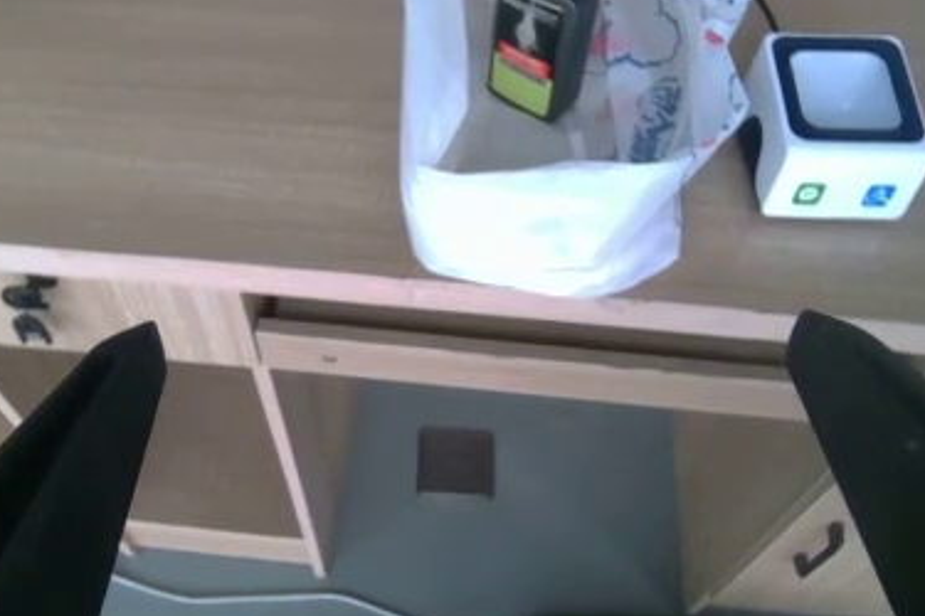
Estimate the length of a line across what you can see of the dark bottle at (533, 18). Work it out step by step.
Physical size: about 6.2 cm
Edges: (497, 14), (592, 25)
Apparent size = sqrt((592 - 497)^2 + (25 - 14)^2) = 96 px
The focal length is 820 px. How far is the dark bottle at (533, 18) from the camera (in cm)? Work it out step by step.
Depth = focal length * physical size / apparent size = 820 * 6.2 / 96 = 53.0 cm
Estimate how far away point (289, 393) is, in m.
0.751
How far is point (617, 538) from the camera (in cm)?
115.2
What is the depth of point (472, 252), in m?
0.445
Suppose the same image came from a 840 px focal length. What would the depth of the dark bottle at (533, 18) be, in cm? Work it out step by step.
Depth = focal length * physical size / apparent size = 840 * 6.2 / 96 = 54.2 cm
